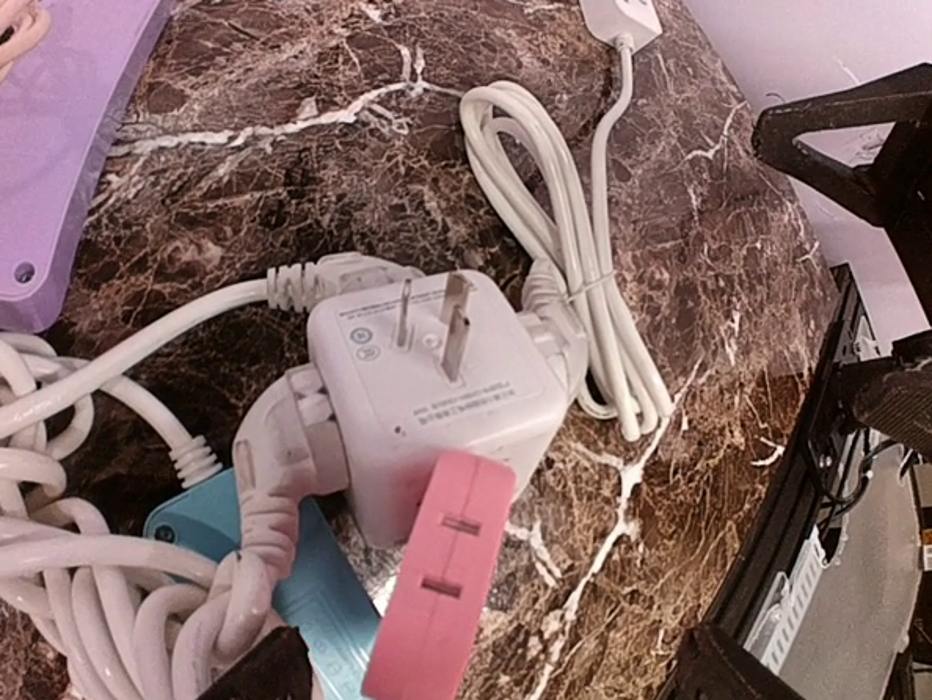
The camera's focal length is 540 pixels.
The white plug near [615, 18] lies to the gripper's right.
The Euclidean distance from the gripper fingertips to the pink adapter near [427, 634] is 1.8 cm.
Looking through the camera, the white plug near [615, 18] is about 29.9 cm away.
